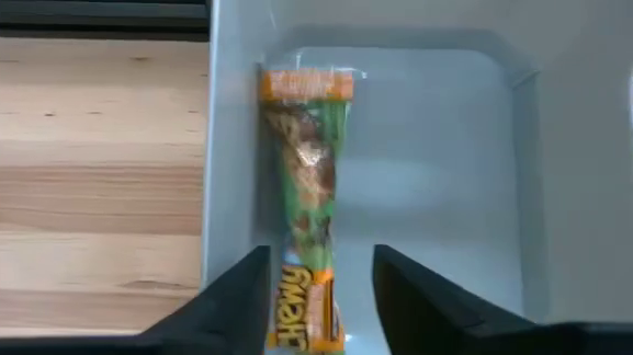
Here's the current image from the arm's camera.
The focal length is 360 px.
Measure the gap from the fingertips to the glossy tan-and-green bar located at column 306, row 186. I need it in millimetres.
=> Approx. 22 millimetres
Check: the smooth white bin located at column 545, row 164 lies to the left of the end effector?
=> No
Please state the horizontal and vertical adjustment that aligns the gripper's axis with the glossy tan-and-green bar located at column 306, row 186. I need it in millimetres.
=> Left 5 millimetres, up 20 millimetres
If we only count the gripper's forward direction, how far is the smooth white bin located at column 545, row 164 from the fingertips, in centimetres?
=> Approx. 6.0 centimetres
